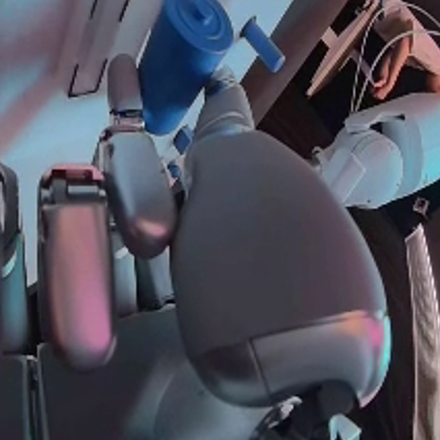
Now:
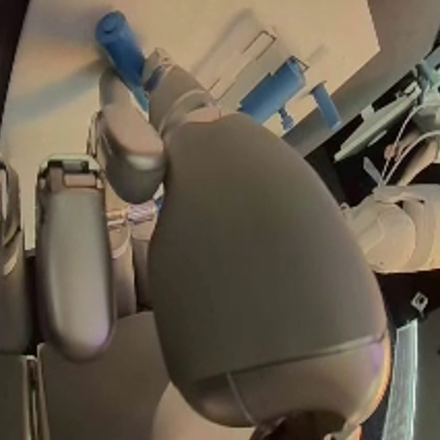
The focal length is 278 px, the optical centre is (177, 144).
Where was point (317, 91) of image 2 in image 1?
[248, 32]
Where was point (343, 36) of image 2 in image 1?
out of view
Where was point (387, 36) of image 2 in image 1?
out of view
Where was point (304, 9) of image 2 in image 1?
out of view
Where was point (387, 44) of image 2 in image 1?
out of view
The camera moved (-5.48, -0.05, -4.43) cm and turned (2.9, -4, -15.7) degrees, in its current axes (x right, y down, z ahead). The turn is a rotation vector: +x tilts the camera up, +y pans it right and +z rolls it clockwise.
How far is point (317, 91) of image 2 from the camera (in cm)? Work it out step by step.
Same point in image 1: (248, 32)
Lens distortion: too large to triangulate
Estimated depth ~ 27.5 cm
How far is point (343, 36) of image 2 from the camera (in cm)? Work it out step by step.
Same point in image 1: out of view, so can't triangulate
Estimated depth ~ 22.7 cm
